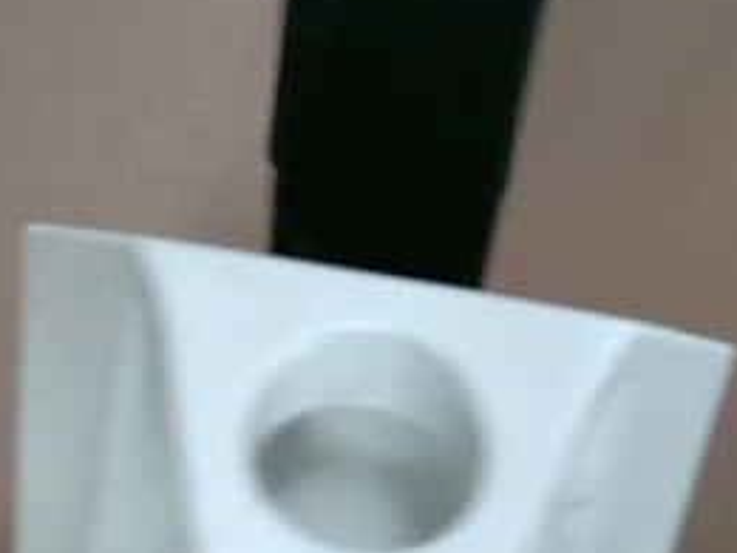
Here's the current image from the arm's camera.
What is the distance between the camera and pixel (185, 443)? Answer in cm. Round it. 10
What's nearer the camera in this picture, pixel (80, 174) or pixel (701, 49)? pixel (80, 174)
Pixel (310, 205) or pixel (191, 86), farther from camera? pixel (191, 86)
